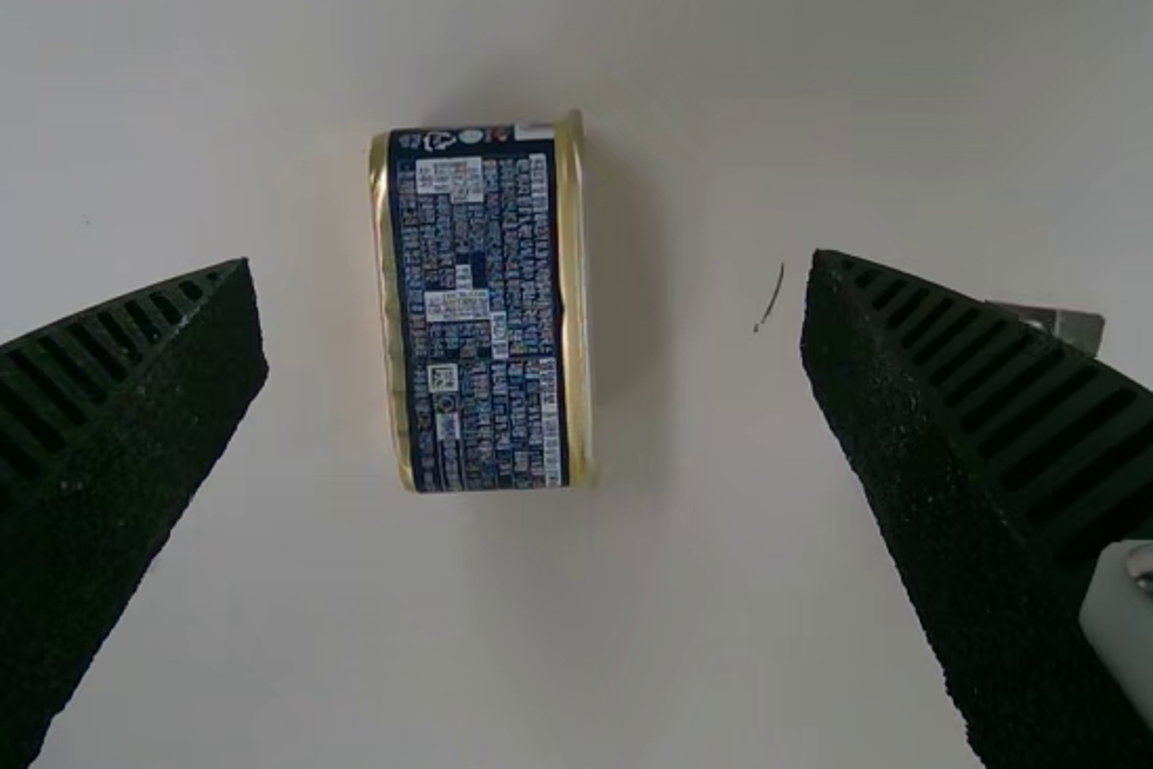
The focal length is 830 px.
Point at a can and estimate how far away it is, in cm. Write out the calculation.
Location: (477, 206)
Endpoints: (475, 129), (490, 488)
Span in the image = sqrt((490 - 475)^2 + (488 - 129)^2) = 359 px
Real span: about 8.8 cm
Depth = focal length * real span / span in the image = 830 * 8.8 / 359 = 20.3 cm
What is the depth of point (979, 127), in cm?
26.2
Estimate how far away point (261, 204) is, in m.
0.236
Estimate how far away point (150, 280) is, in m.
0.236
